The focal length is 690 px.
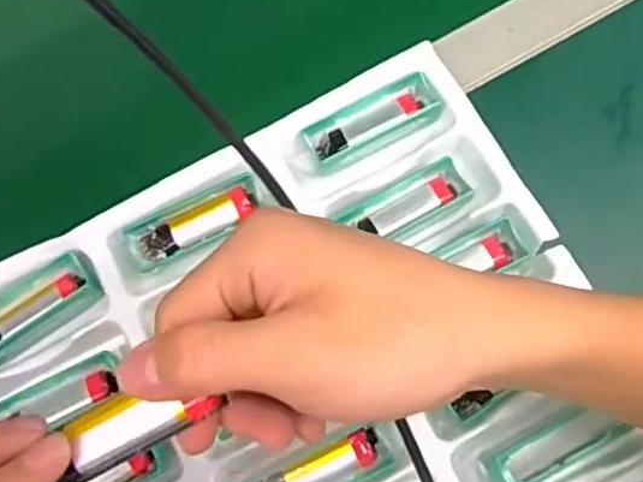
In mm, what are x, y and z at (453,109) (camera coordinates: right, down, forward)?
(78, -76, 395)

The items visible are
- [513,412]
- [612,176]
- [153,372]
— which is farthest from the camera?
[612,176]

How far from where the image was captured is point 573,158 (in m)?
0.407

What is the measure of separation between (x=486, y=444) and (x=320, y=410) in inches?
8.01

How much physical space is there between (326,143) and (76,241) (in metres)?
0.152

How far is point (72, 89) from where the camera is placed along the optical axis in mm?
781

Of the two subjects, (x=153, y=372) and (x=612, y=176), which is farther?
(x=612, y=176)

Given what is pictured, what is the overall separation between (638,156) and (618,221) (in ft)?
0.135

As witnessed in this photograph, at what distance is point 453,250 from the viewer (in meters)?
0.377

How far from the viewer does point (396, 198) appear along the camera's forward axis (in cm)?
39.1

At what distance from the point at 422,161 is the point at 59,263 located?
21.4 centimetres

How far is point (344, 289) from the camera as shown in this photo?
196 millimetres

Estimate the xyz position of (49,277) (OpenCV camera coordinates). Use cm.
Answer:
(-15.1, 2.0, 39.7)

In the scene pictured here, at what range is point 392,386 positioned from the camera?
19.5 cm

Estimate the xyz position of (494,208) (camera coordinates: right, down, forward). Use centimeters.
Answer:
(9.8, -1.8, 37.8)

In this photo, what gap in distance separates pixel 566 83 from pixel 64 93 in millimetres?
562

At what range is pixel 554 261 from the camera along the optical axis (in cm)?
36.0

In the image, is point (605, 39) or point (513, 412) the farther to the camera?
point (605, 39)

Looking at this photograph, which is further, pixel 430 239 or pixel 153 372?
pixel 430 239

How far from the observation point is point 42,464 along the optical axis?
0.201 m

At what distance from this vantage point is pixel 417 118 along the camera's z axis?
39.9 cm

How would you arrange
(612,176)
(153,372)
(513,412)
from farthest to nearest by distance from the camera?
(612,176), (513,412), (153,372)

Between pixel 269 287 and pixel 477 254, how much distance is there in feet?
0.657
